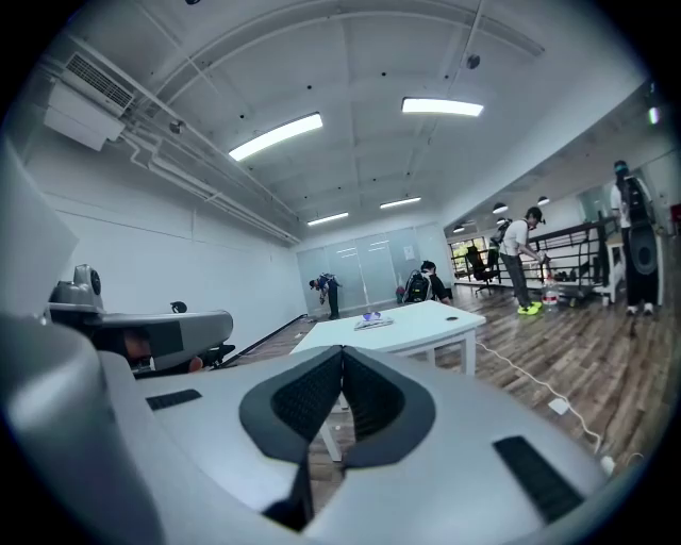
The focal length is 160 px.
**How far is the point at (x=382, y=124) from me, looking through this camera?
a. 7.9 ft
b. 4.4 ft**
a. 7.9 ft

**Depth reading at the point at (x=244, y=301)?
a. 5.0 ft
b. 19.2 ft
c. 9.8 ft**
c. 9.8 ft

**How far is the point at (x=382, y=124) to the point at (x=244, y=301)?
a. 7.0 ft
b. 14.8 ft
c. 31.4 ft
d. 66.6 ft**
b. 14.8 ft

